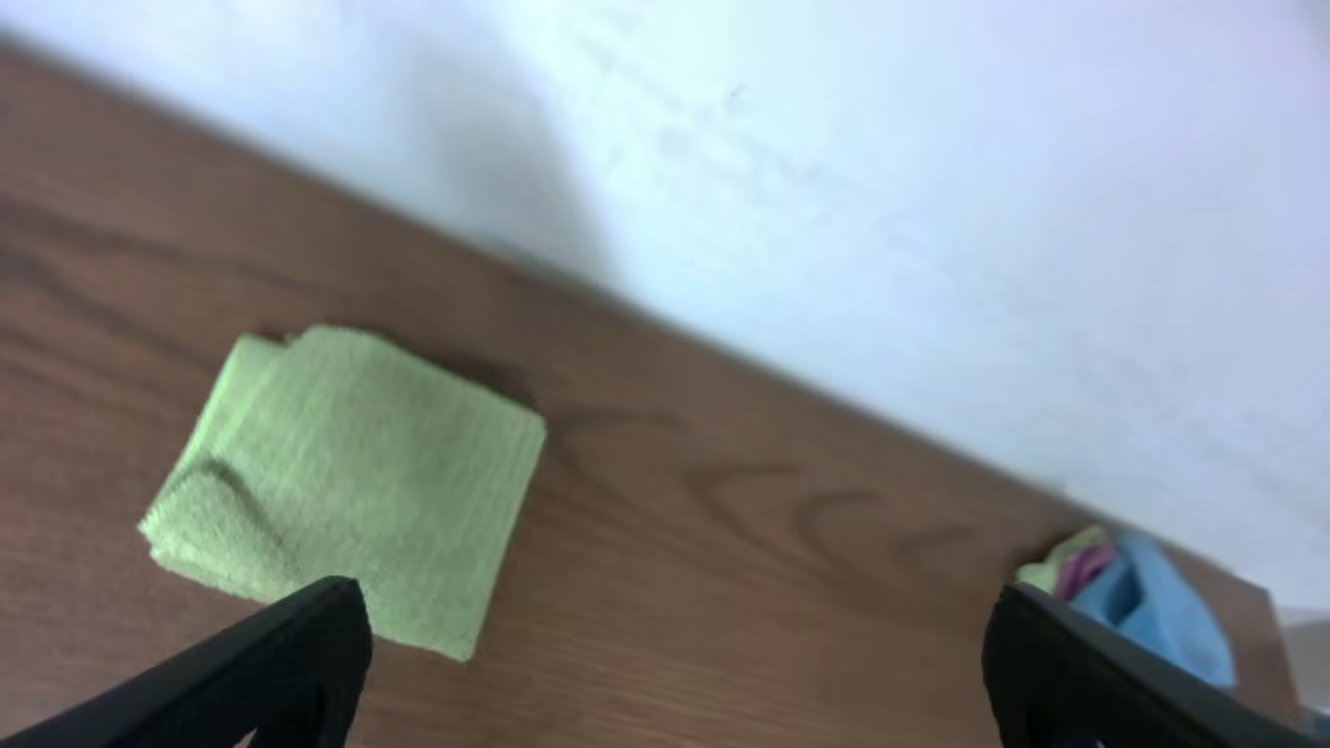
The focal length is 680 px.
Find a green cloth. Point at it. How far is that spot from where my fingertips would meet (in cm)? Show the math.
Where the fingertips would meet: pixel (663, 614), depth ~ 9.5 cm
Green cloth: pixel (354, 470), depth ~ 32.2 cm
Ahead = object depth - fingertip depth = 32.2 - 9.5 = 22.7 cm
Right of the fingertips ~ -15.1 cm
Down from the fingertips ~ 1.2 cm
Distance = sqrt(ahead**2 + right**2 + down**2) = sqrt(22.7**2 + (-15.1)**2 + 1.2**2) = 27.3 cm
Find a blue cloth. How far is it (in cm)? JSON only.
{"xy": [1137, 599], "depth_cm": 54.9}
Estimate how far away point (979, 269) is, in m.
0.455
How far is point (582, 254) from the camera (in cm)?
47.3
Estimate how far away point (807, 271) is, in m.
0.472
